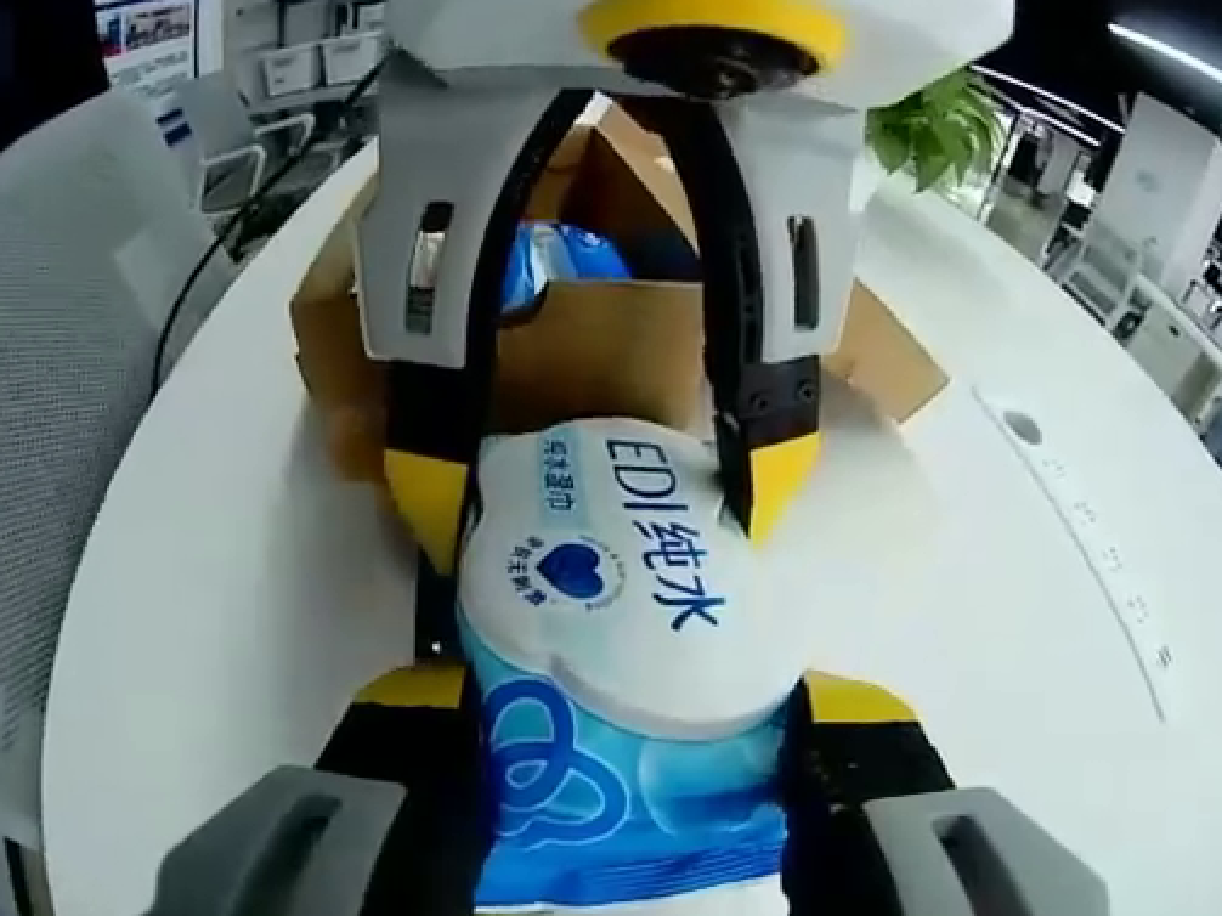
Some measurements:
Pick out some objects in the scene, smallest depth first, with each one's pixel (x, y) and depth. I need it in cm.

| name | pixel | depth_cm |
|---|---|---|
| brown cardboard box | [589, 348] | 18.1 |
| green potted plant | [948, 127] | 44.6 |
| white storage bin | [292, 69] | 148.1 |
| white storage bin | [348, 59] | 153.2 |

